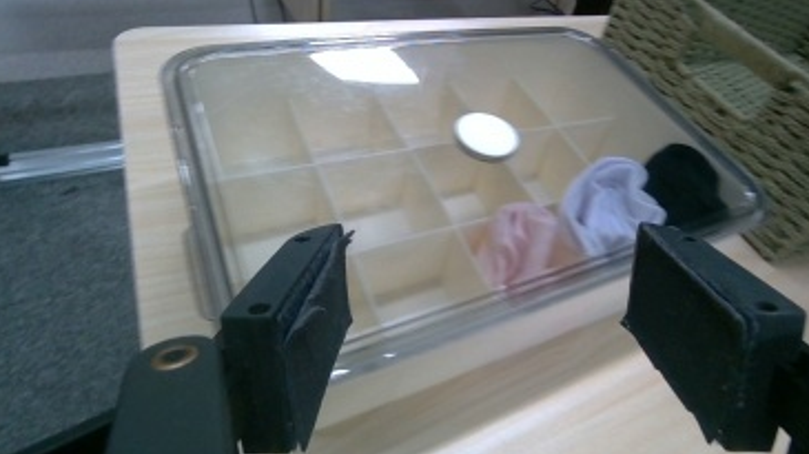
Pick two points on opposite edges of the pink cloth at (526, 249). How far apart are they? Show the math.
Physical span: about 3.9 cm
Edge pixels: (483, 235), (551, 258)
Apparent span = sqrt((551 - 483)^2 + (258 - 235)^2) = 72 px
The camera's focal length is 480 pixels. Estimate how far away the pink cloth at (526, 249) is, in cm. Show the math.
Depth = focal length * physical span / apparent span = 480 * 3.9 / 72 = 26.0 cm
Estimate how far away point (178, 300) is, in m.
0.25
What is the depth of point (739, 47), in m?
0.35
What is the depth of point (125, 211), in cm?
104.5
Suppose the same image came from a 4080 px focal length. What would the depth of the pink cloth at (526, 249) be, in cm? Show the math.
Depth = focal length * physical span / apparent span = 4080 * 3.9 / 72 = 221.0 cm
